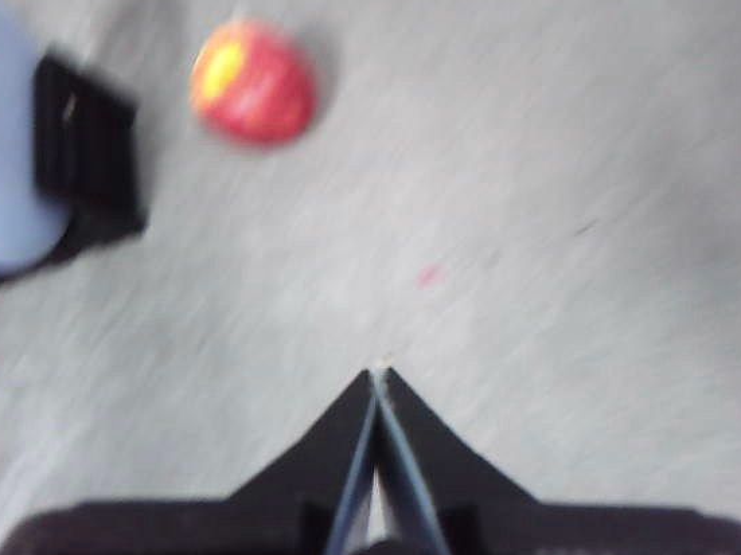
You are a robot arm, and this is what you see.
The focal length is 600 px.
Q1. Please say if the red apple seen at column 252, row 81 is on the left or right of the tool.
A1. Left

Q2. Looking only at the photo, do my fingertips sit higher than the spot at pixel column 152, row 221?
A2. No

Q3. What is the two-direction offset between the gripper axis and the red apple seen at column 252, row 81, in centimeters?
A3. 7.5 centimeters to the left; 4.5 centimeters up

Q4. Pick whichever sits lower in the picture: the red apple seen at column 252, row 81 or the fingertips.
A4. The fingertips

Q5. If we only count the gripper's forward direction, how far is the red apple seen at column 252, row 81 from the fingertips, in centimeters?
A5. 25.8 centimeters

